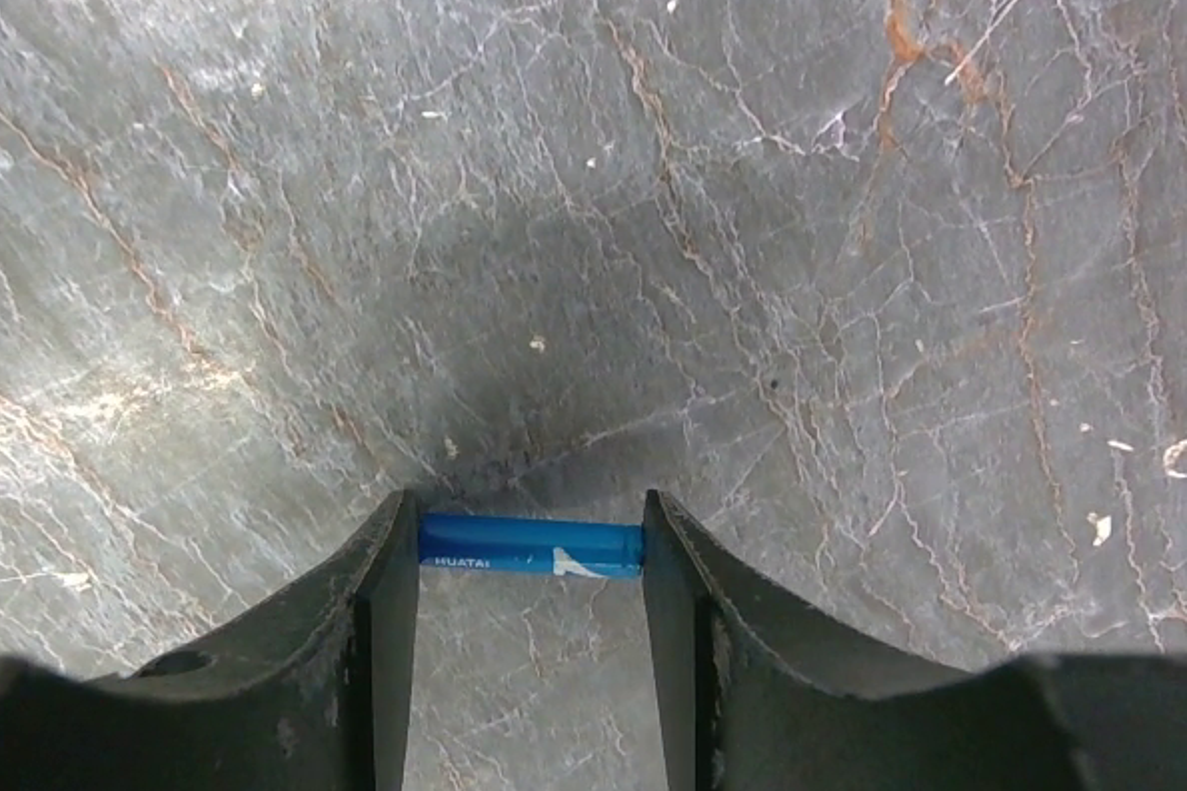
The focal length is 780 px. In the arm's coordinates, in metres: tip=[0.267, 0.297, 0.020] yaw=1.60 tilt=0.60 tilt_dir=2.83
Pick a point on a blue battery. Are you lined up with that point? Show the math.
Blue battery: at (532, 546)
Spot straight below the gripper: (523, 490)
Gap right in the image ≈ 0.000 m
Gap up in the image ≈ -0.007 m
Image right, in the arm's axes = (cos(yaw), sin(yaw)) = (cos(1.60), sin(1.60)) = (-0.029, 1.000)
Image up, in the arm's axes = (-sin(yaw), cos(yaw)) = (-1.000, -0.029)
Move = gap right × image right + gap up × image up = 0.000 × (-0.029, 1.000) + (-0.007) × (-1.000, -0.029) = (0.007, 0.000) m
Target = tip + move = (0.267, 0.297) + (0.007, 0.000) = (0.274, 0.297) m
Distance to move = √(0.007² + 0.000²) = 0.007 m
Lined up (within 0.02 m)? 0.007 < 0.02, so yes
